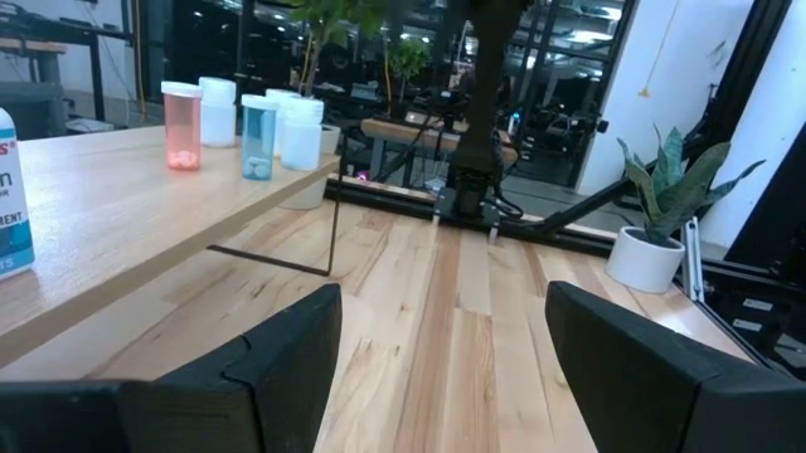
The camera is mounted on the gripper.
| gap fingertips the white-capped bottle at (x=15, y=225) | 15.7 centimetres |
